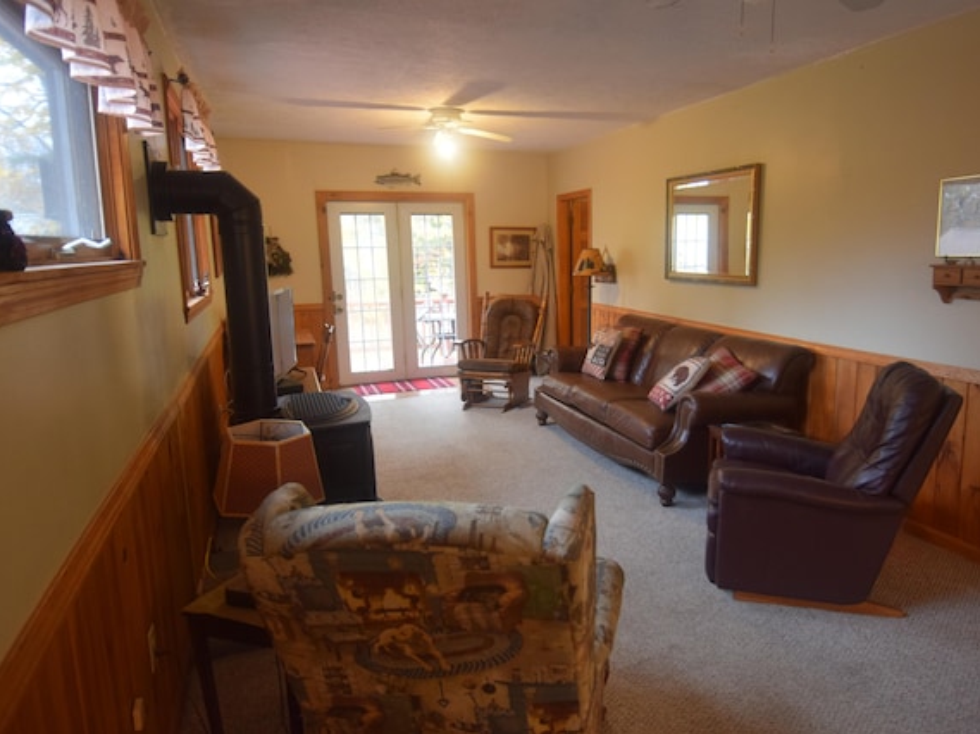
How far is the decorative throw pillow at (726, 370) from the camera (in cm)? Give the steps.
Opposite edges: (694, 389), (758, 372)
Actual span ~ 41.0 cm
Span in the image = sqrt((758 - 694)**2 + (389 - 372)**2) = 66 px
Focal length ~ 660 px
Distance = focal length * actual span / span in the image = 660 * 41.0 / 66 = 410.0 cm
